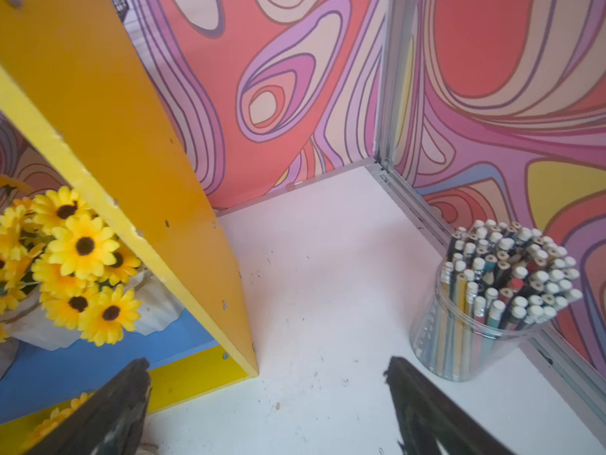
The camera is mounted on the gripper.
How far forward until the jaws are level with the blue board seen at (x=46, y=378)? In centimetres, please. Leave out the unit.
11.9
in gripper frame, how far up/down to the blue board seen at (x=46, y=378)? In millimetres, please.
down: 179
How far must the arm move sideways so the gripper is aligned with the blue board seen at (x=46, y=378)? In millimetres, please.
left: 253
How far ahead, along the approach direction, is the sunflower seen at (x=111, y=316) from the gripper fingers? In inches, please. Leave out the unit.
3.0
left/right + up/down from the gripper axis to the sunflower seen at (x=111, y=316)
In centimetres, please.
left: 11.9, down: 5.1
